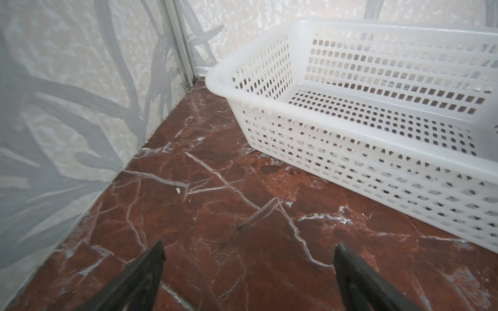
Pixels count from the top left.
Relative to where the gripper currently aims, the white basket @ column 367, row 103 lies 0.213 m to the right and 0.026 m up.
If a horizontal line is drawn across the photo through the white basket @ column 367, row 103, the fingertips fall below it.
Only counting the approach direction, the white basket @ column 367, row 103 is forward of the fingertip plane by 0.248 m.
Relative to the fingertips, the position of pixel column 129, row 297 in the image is lower.
